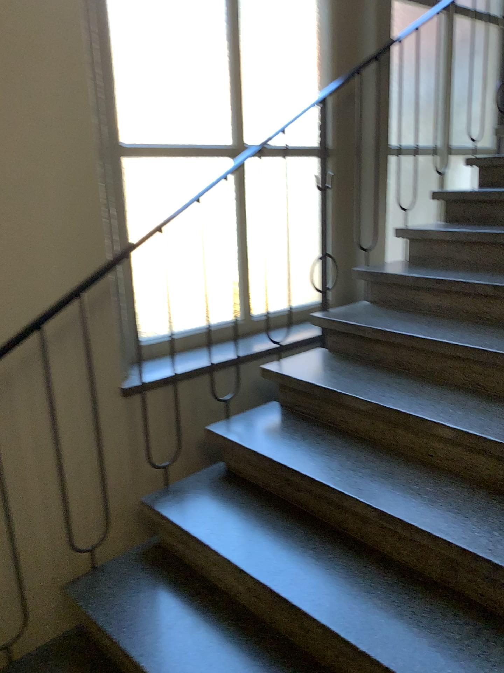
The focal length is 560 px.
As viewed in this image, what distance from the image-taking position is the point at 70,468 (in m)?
2.11

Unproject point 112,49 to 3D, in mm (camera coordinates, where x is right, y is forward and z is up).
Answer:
(-538, 2182, 1087)

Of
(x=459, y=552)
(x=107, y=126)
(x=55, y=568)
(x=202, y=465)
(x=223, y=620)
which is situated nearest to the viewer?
(x=459, y=552)

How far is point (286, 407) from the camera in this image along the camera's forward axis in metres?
2.31

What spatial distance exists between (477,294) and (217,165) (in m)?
1.27

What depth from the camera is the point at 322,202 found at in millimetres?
3008

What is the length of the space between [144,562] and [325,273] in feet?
5.63

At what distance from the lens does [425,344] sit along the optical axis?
2094 millimetres

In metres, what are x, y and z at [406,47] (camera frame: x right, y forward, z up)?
(0.81, 2.89, 1.45)

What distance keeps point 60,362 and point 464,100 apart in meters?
2.53

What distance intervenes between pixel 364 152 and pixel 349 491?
1.93 meters

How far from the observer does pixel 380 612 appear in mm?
1425

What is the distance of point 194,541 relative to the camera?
174 cm

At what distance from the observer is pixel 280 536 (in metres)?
1.75

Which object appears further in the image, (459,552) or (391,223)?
(391,223)

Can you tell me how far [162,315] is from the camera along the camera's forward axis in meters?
2.56

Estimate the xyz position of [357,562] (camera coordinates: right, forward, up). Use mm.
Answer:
(301, 1588, -662)

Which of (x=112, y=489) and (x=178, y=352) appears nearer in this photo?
(x=112, y=489)

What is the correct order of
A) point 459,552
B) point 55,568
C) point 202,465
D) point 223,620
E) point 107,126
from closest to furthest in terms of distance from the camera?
point 459,552, point 223,620, point 107,126, point 55,568, point 202,465

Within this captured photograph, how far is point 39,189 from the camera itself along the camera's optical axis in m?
1.86

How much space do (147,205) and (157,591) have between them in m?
1.51

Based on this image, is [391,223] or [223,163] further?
[391,223]

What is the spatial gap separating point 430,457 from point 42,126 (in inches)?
65.6
